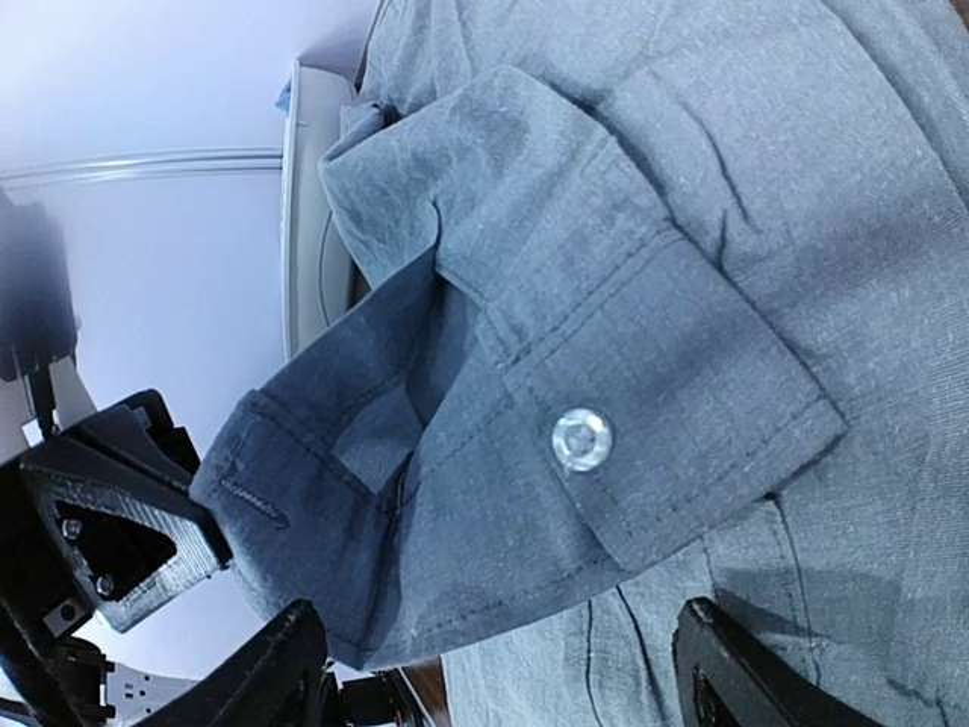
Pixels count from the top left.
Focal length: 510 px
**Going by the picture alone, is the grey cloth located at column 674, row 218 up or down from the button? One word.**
Up.

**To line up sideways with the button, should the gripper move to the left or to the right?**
Right.

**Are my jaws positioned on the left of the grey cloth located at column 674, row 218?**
Yes.

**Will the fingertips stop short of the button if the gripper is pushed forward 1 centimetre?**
Yes.

